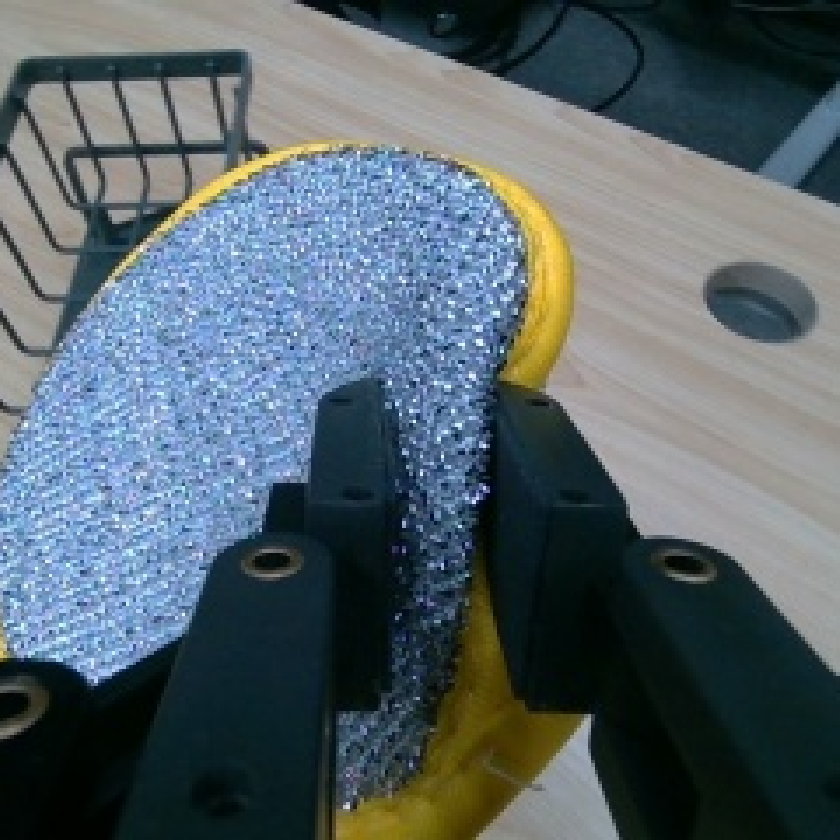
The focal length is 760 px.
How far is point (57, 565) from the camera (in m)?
0.127
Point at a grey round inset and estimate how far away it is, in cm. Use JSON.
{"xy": [761, 299], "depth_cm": 36.7}
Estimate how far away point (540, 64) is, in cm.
158.9
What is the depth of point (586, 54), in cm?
160.3
